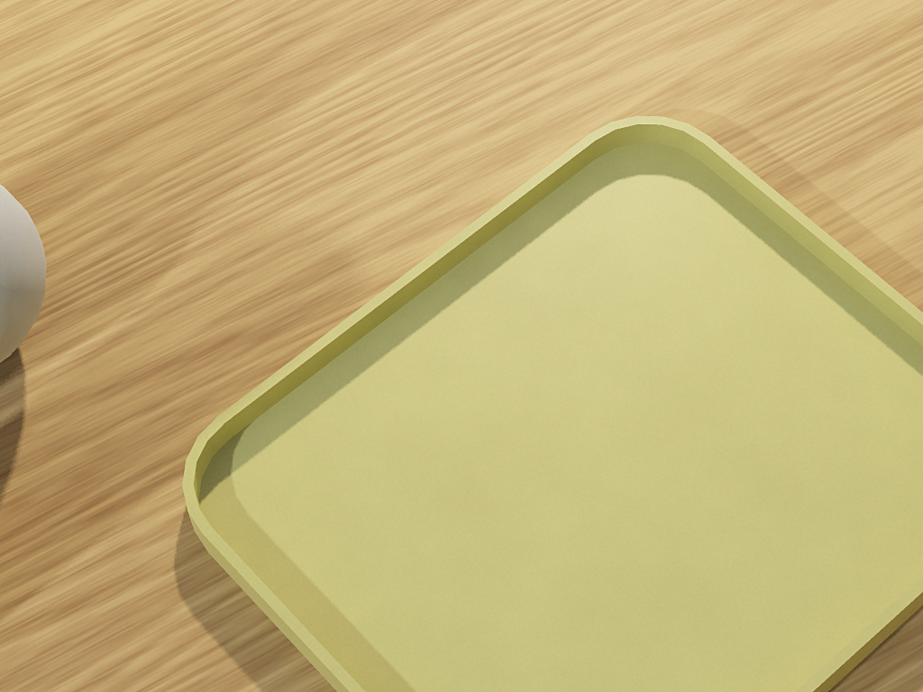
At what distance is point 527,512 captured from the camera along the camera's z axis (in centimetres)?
68.1

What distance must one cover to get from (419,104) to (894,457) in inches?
8.23

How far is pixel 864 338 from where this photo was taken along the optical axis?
0.708 meters

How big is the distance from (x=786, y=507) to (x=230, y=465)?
0.175 metres

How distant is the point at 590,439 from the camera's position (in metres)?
0.694

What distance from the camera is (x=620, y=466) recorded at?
0.688m

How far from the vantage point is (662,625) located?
660mm

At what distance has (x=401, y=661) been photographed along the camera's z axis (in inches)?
25.89

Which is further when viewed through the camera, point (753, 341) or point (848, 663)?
point (753, 341)

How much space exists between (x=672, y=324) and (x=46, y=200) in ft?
0.720

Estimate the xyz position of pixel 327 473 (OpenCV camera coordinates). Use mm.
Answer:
(-42, 40, 692)

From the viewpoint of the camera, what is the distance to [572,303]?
2.363 feet

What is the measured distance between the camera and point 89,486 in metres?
0.696

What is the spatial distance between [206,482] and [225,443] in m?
0.015

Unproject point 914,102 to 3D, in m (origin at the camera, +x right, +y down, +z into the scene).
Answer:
(0.157, -0.084, 0.760)

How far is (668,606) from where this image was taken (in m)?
0.663

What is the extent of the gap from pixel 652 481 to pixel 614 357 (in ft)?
0.153

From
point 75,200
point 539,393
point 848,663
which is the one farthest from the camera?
point 75,200

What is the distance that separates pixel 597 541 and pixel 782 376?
0.275ft

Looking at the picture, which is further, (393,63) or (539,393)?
(393,63)

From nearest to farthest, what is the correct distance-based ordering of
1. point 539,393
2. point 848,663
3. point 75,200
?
point 848,663, point 539,393, point 75,200

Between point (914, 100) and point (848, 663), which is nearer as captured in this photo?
point (848, 663)

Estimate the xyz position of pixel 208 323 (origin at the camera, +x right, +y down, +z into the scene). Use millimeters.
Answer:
(-84, -8, 726)
